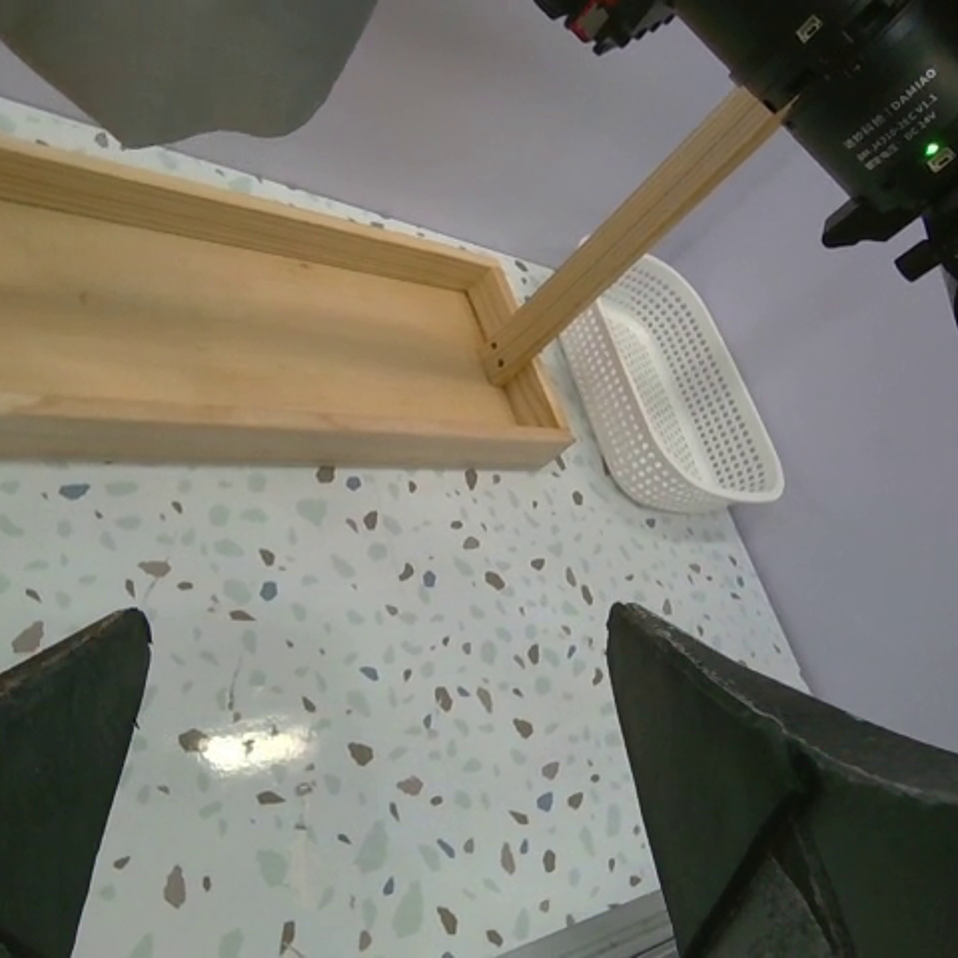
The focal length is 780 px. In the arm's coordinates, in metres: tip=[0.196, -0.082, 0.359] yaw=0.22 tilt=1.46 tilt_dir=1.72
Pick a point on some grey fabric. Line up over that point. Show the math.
Grey fabric: at (162, 70)
Spot straight below the gripper: (27, 863)
Offset right in the picture ≈ -0.064 m (measured parallel to the ground, though from here the point appears right of the landing spot)
Offset up in the picture ≈ 0.309 m
Picture right, in the arm's axes = (cos(yaw), sin(yaw)) = (cos(0.22), sin(0.22)) = (0.976, 0.218)
Picture up, in the arm's axes = (-sin(yaw), cos(yaw)) = (-0.218, 0.976)
Move = offset right · picture right + offset up · picture up = -0.064 · (0.976, 0.218) + 0.309 · (-0.218, 0.976) = (-0.130, 0.288) m
Goal = tip + move = (0.196, -0.082) + (-0.130, 0.288) = (0.066, 0.206) m
Length of the move = √((-0.130)² + 0.288²) = 0.316 m
Lined up to begin with (within 0.02 m)? 0.316 ≥ 0.02, so no
